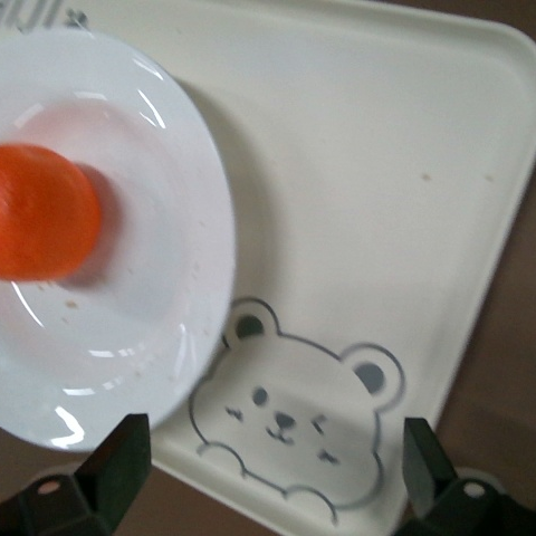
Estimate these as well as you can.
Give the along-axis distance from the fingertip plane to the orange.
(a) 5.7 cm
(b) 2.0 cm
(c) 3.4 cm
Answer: a
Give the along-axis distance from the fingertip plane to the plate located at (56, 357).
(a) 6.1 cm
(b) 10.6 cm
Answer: b
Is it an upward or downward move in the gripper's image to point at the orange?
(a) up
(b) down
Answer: a
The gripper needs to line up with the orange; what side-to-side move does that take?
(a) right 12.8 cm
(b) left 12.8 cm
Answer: b
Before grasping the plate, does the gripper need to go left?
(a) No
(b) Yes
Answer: b
